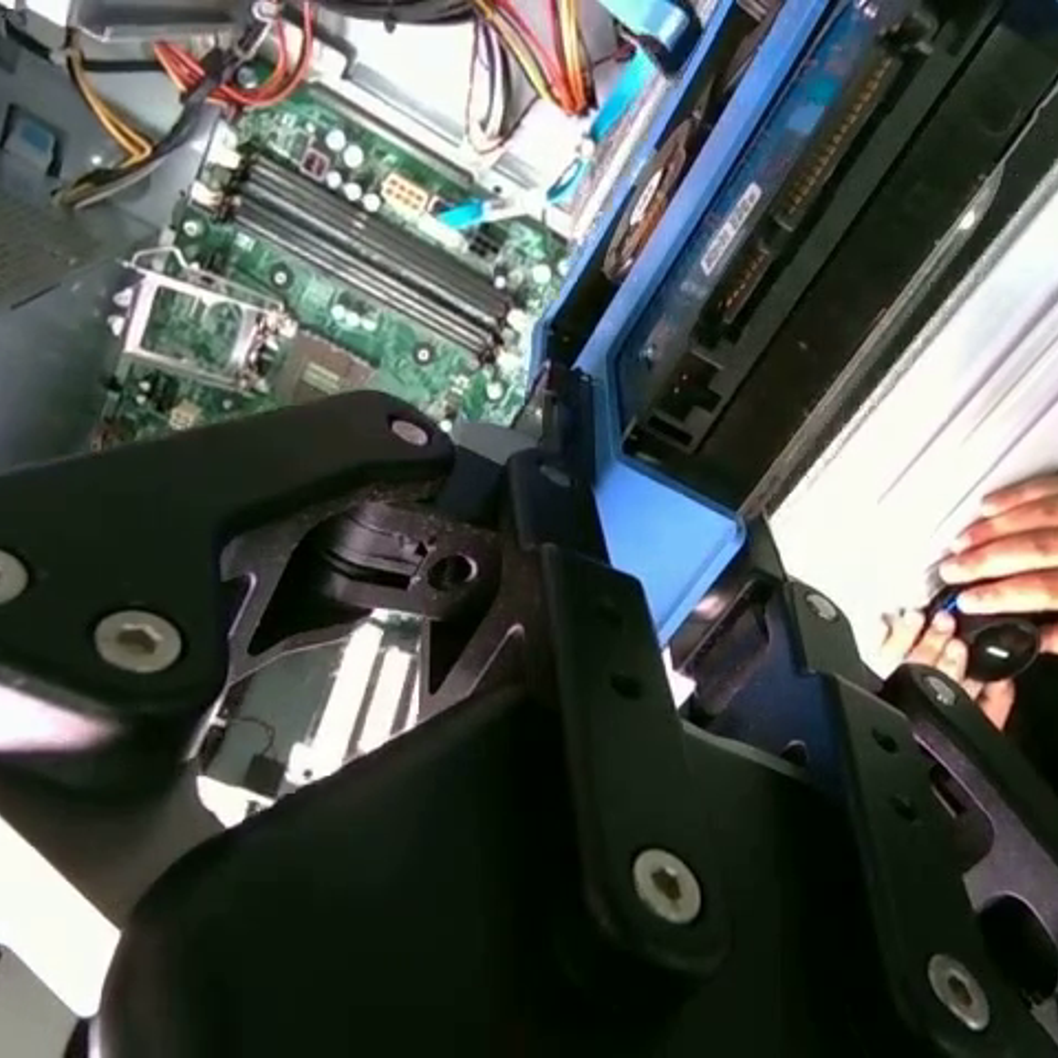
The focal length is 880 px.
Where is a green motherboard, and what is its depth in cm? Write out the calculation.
Location: (347, 208)
Edges: (166, 269), (564, 248)
Apparent size = √((564 − 166)² + (269 − 248)²) = 399 px
Real size ≈ 18.3 cm
Depth = focal length × real size / apparent size = 880 × 18.3 / 399 = 40.4 cm
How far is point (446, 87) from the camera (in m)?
0.377
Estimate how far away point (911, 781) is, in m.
0.089
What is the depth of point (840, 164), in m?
0.119
